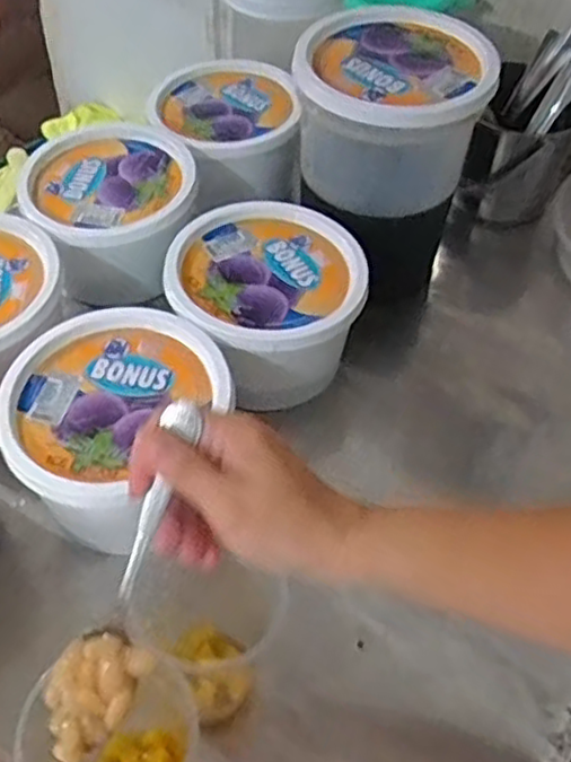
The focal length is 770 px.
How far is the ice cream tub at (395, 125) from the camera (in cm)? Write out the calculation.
Edge pixels: (395, 6), (395, 218)
Real size ~ 19.5 cm
Apparent size = 218 - 6 = 212 px
Distance = focal length * real size / apparent size = 770 * 19.5 / 212 = 70.8 cm
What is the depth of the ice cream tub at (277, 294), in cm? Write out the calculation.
Edge pixels: (265, 201), (265, 412)
Real size ~ 18.9 cm
Apparent size = 412 - 201 = 211 px
Distance = focal length * real size / apparent size = 770 * 18.9 / 211 = 69.0 cm
